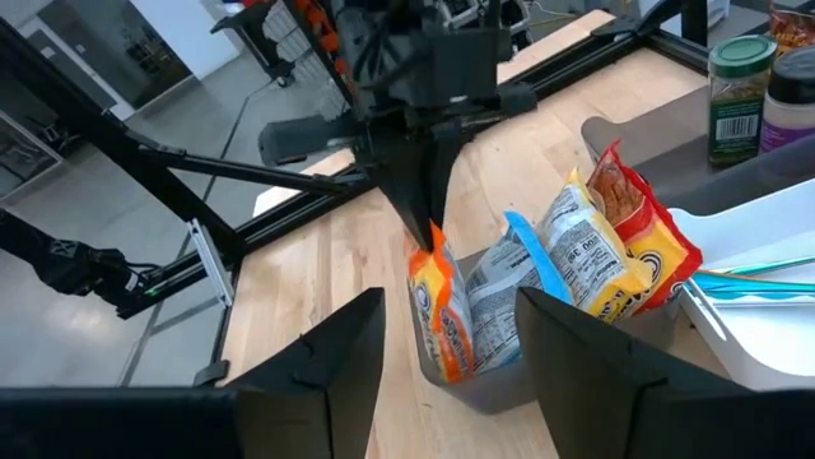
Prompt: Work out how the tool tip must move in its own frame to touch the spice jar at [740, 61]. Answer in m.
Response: right: 0.257 meters, then up: 0.069 meters, then forward: 0.263 meters

